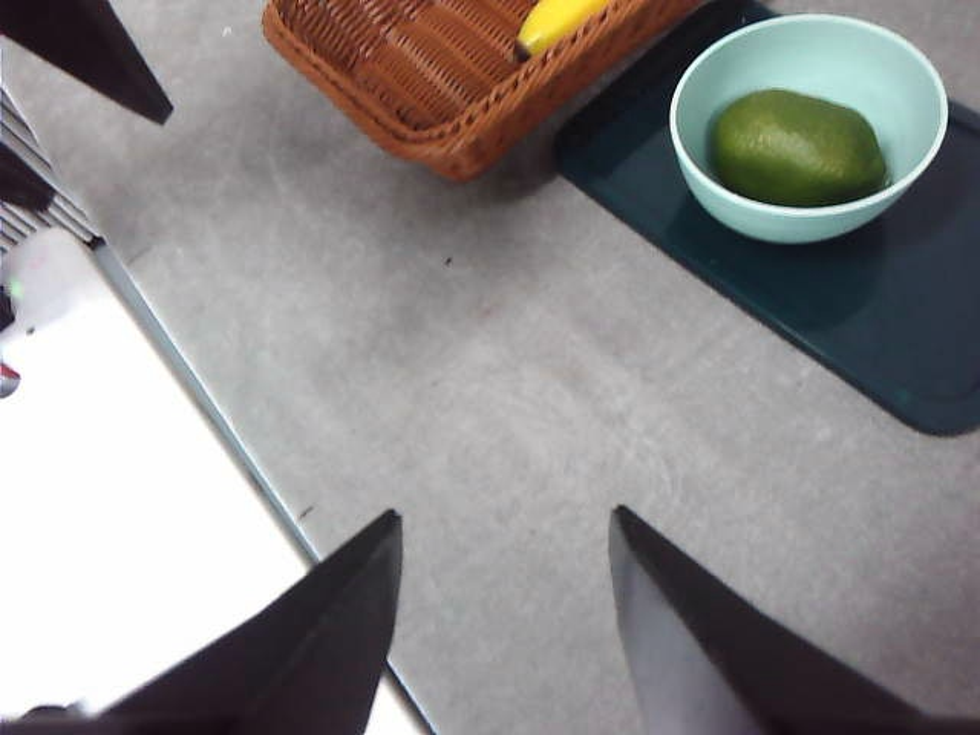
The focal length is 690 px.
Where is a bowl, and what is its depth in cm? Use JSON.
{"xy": [907, 84], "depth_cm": 32.6}
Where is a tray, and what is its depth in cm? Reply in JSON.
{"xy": [858, 307], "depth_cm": 33.4}
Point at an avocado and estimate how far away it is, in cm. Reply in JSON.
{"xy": [797, 149], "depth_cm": 32.4}
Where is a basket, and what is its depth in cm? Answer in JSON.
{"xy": [446, 78], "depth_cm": 44.9}
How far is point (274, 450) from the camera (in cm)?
37.1
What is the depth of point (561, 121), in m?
0.428
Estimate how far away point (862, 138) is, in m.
0.323
